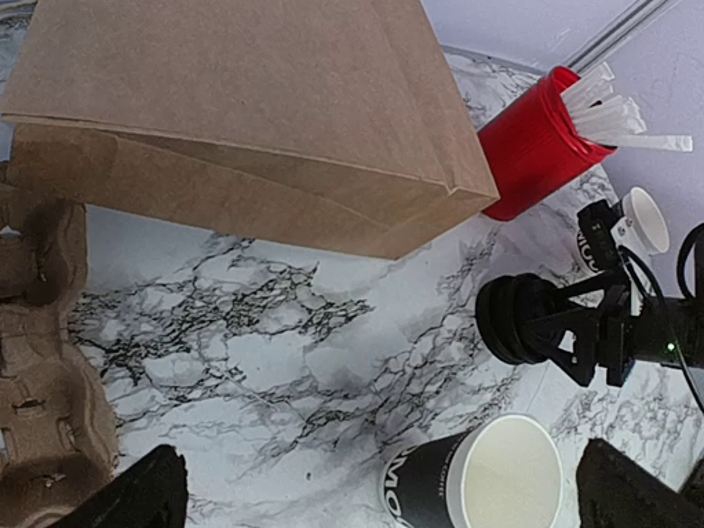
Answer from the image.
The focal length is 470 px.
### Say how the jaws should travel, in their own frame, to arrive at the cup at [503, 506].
right: 7.8 centimetres / down: 17.1 centimetres / forward: 9.2 centimetres

